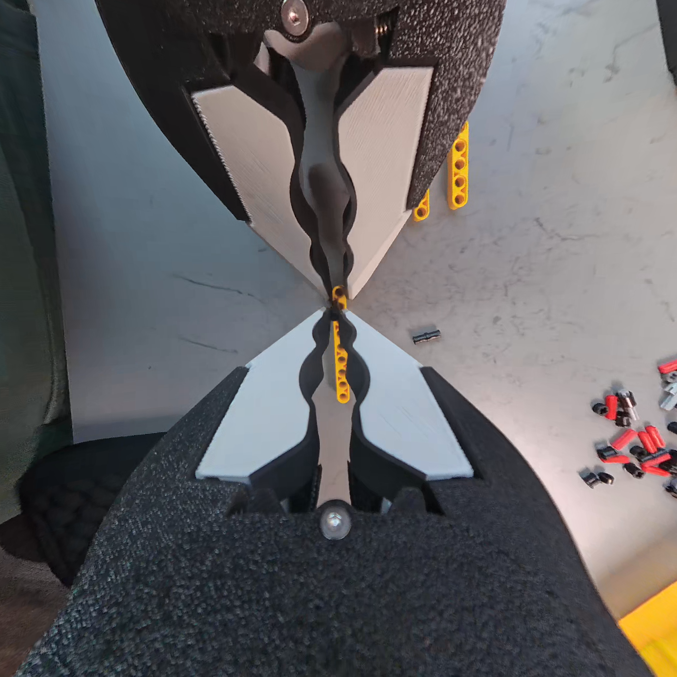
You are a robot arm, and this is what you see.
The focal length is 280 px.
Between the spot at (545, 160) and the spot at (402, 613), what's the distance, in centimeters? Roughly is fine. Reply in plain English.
As the crow flies, the spot at (545, 160) to the spot at (402, 613) is 20 centimeters.

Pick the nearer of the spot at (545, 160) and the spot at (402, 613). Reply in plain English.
Of the spot at (545, 160) and the spot at (402, 613), the one in front from the camera's view is the spot at (402, 613).

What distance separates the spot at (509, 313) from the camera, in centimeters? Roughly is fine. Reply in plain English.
From the look of it, the spot at (509, 313) is 17 centimeters from the camera.

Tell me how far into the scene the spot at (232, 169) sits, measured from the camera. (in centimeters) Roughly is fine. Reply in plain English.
The camera depth at the spot at (232, 169) is 9 centimeters.

